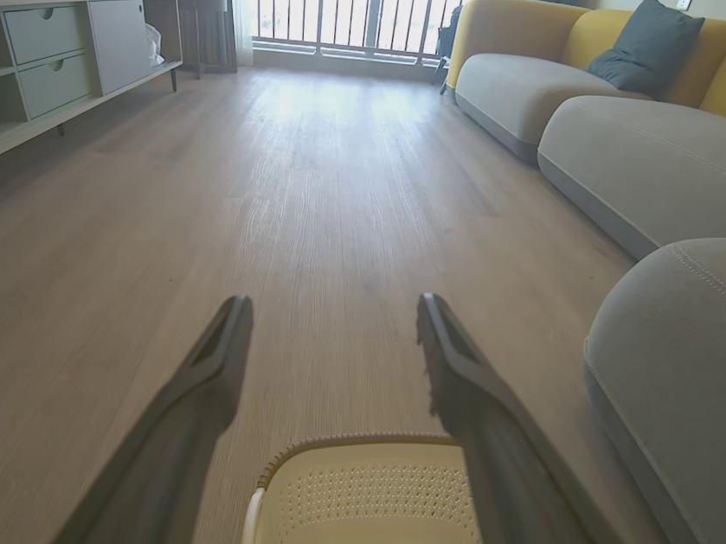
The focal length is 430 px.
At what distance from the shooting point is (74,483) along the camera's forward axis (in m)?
0.555

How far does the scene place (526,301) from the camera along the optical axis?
102.2 centimetres

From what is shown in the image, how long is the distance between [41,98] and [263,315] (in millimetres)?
1020

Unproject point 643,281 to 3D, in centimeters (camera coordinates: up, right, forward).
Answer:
(-1.3, 38.9, 59.8)

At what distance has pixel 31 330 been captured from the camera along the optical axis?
2.528ft

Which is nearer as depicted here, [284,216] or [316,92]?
[284,216]

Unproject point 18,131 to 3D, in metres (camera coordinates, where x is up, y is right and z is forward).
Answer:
(0.392, -0.959, 1.105)

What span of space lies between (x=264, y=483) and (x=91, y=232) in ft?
3.043

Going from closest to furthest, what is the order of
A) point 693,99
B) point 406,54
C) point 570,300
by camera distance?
point 570,300, point 693,99, point 406,54

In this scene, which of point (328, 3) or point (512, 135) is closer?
point (512, 135)

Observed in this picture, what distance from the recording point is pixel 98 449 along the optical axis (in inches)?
23.48

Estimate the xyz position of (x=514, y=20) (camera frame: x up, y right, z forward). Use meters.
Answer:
(1.452, 0.871, 2.398)

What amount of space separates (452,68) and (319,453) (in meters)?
2.740

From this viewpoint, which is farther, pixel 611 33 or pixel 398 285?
pixel 611 33

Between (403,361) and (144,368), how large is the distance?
0.462m

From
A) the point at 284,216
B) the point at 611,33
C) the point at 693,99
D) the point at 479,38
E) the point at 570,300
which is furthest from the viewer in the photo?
the point at 479,38

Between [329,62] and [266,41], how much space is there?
0.514 metres

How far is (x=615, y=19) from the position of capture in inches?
80.33

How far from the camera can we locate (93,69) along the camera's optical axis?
1.421 m

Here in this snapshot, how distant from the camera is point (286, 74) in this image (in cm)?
297.6

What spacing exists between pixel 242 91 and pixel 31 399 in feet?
7.309

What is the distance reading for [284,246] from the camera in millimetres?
1101

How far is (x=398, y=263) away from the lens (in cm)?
108.7
